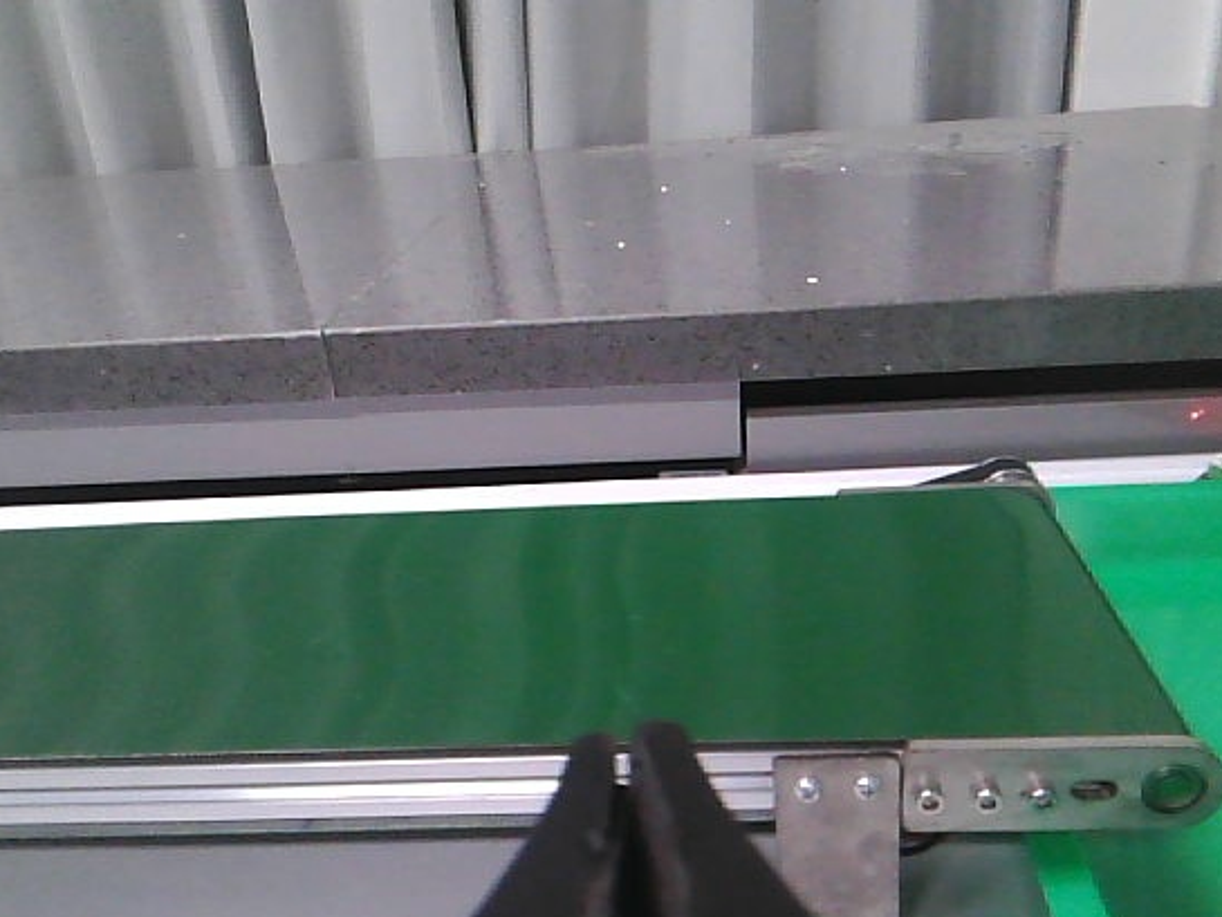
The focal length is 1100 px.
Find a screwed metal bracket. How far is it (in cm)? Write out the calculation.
Location: (837, 801)
Opposite edges: (779, 850), (900, 850)
Size in the image = 900 - 779 = 121 px
True size ≈ 3.3 cm
Distance = focal length * true size / size in the image = 1100 * 3.3 / 121 = 30.0 cm
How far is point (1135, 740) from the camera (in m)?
0.29
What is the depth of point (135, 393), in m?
0.60
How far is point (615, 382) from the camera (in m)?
0.59
